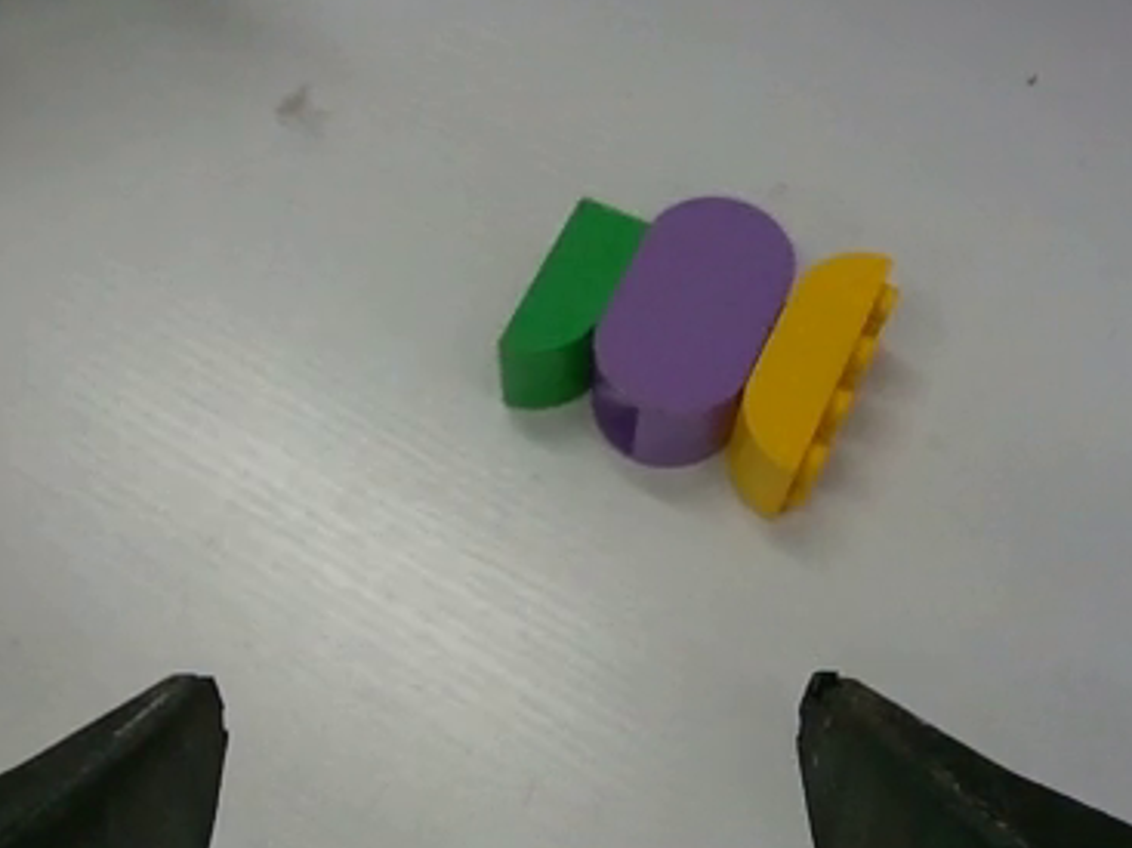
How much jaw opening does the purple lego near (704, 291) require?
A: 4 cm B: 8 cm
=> A
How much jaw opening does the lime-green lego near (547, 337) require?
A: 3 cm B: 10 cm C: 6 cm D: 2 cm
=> D
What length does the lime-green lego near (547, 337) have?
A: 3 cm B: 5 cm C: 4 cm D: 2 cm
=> B
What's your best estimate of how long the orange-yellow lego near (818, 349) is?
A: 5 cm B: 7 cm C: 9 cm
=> B
